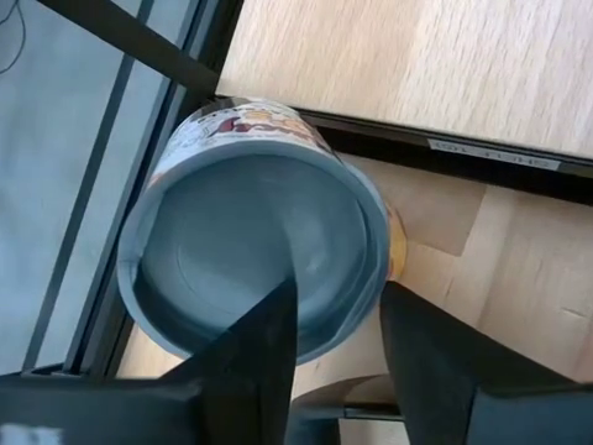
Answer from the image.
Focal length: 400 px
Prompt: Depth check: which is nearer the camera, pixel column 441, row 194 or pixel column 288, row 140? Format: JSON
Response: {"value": "pixel column 288, row 140"}

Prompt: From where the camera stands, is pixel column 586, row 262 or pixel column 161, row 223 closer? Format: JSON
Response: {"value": "pixel column 161, row 223"}

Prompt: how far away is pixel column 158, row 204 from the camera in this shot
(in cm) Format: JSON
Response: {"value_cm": 10.1}

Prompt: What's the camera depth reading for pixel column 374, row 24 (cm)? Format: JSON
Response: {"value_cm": 13.5}

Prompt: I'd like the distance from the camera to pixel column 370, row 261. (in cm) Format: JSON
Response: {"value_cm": 10.5}

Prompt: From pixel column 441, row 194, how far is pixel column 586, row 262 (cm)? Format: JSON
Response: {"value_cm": 5.4}

